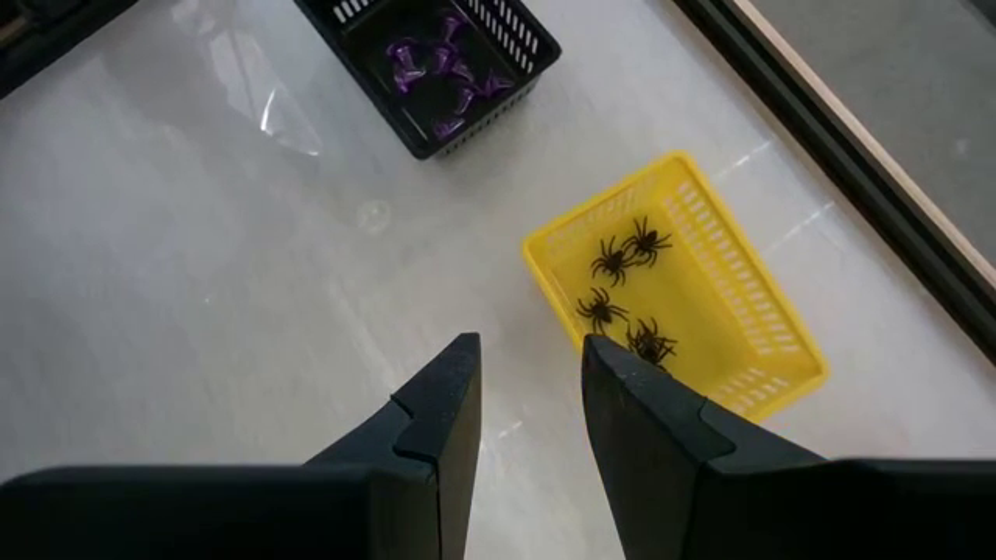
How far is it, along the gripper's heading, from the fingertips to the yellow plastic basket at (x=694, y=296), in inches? About 8.3 inches, forward only.
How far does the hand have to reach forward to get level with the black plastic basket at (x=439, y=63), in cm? Roughly 30.1 centimetres ahead of the tips.
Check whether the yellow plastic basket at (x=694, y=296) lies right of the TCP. Yes.
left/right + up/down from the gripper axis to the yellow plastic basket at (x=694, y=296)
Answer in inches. It's 4.8 inches to the right and 2.8 inches down.
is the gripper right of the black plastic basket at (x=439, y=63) Yes.
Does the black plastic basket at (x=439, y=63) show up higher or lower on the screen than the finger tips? The black plastic basket at (x=439, y=63) is higher in the photo.
